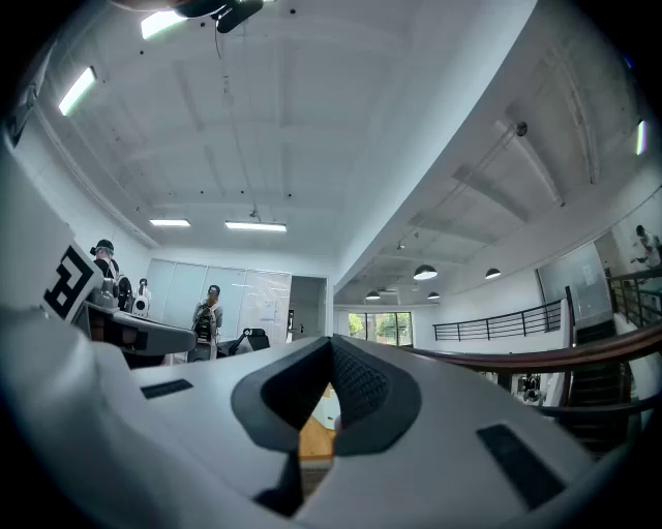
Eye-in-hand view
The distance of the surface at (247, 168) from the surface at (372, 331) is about 7.18 m.
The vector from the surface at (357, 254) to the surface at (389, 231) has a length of 0.81 m.
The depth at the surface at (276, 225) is 2.70 m.
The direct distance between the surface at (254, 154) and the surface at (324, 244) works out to 2.65 m.
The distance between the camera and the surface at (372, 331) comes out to 6.46 m.
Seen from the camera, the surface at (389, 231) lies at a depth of 1.60 m.
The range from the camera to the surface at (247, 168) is 2.50 m.
